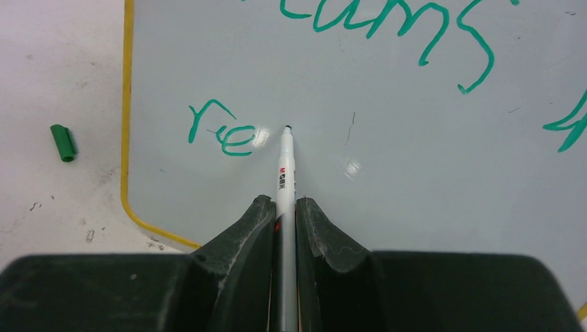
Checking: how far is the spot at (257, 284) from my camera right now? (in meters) 0.068 meters, roughly.
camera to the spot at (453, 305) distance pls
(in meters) Roughly 0.029 meters.
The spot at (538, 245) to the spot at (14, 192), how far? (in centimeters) Close to 41.7 centimeters.
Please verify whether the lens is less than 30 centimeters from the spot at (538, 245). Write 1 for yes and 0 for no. 1
